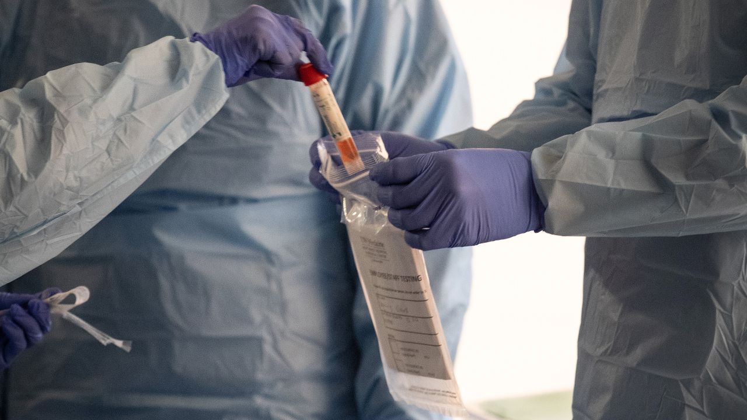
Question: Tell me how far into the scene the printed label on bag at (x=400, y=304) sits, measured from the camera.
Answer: approximately 85.3 centimeters

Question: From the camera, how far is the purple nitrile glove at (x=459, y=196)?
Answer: approximately 79.2 centimeters

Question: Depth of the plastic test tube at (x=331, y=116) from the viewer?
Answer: approximately 88.8 centimeters

